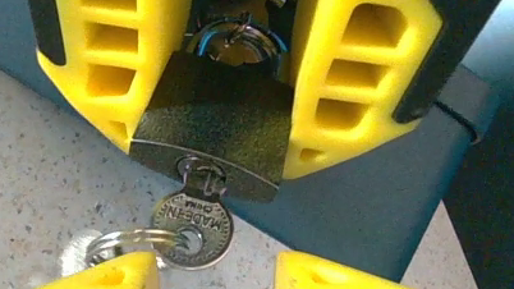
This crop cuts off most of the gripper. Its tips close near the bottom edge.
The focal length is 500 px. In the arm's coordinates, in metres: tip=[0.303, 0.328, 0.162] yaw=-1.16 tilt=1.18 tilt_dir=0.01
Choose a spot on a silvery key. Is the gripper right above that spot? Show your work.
Silvery key: at (192, 228)
Going straight down, the gripper lands at: (184, 284)
Gap right in the image ≈ 0.000 m
Gap up in the image ≈ 0.011 m
Image right, in the arm's axes = (cos(yaw), sin(yaw)) = (cos(-1.16), sin(-1.16)) = (0.399, -0.917)
Image up, in the arm's axes = (-sin(yaw), cos(yaw)) = (0.917, 0.399)
Move = gap right · image right + gap up · image up = 0.000 · (0.399, -0.917) + 0.011 · (0.917, 0.399) = (0.010, 0.004) m
New position = tip + move = (0.303, 0.328) + (0.010, 0.004) = (0.313, 0.332) m
Length of the move = √(0.010² + 0.004²) = 0.011 m
Lined up (within 0.02 m)? 0.011 < 0.02, so yes
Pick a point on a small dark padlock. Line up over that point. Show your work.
Small dark padlock: at (214, 125)
Going straight down, the gripper lands at: (184, 284)
Gap right in the image ≈ -0.004 m
Gap up in the image ≈ 0.029 m
Image right, in the arm's axes = (cos(yaw), sin(yaw)) = (cos(-1.16), sin(-1.16)) = (0.399, -0.917)
Image up, in the arm's axes = (-sin(yaw), cos(yaw)) = (0.917, 0.399)
Move = gap right · image right + gap up · image up = -0.004 · (0.399, -0.917) + 0.029 · (0.917, 0.399) = (0.025, 0.015) m
New position = tip + move = (0.303, 0.328) + (0.025, 0.015) = (0.328, 0.343) m
Length of the move = √(0.025² + 0.015²) = 0.029 m
Lined up before the move (within 0.02 m)? 0.029 ≥ 0.02, so no
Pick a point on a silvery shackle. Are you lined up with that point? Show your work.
Silvery shackle: at (239, 45)
Going straight down, the gripper lands at: (184, 284)
Gap right in the image ≈ 0.005 m
Gap up in the image ≈ 0.054 m
Image right, in the arm's axes = (cos(yaw), sin(yaw)) = (cos(-1.16), sin(-1.16)) = (0.399, -0.917)
Image up, in the arm's axes = (-sin(yaw), cos(yaw)) = (0.917, 0.399)
Move = gap right · image right + gap up · image up = 0.005 · (0.399, -0.917) + 0.054 · (0.917, 0.399) = (0.052, 0.017) m
New position = tip + move = (0.303, 0.328) + (0.052, 0.017) = (0.355, 0.345) m
Length of the move = √(0.052² + 0.017²) = 0.055 m
Lined up (within 0.02 m)? 0.055 ≥ 0.02, so no
